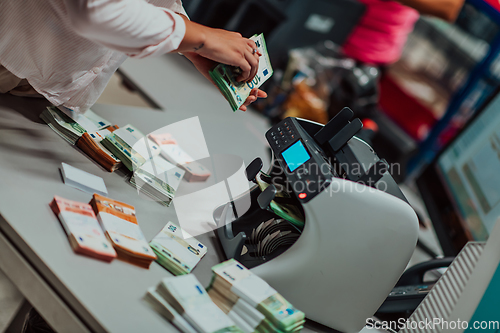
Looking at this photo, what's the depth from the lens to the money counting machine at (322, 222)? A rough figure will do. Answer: 76 cm or so.
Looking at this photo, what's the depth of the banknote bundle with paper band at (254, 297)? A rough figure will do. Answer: 70 cm or so.
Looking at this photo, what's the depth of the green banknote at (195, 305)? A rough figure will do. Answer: 67 cm or so.
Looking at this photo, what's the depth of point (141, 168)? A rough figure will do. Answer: 91 cm or so.
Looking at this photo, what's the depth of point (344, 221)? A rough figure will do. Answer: 76 cm or so.
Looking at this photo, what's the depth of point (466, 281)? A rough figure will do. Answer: 80 cm or so.
